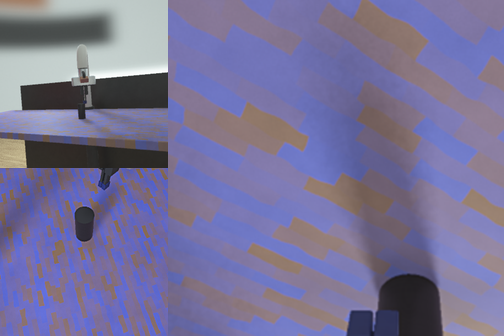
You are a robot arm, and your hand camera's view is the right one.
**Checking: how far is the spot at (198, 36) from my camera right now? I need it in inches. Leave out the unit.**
8.5

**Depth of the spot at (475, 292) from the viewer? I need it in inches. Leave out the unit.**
10.4

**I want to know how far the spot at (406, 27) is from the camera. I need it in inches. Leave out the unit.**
7.8

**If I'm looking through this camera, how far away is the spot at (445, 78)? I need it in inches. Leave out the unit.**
8.1

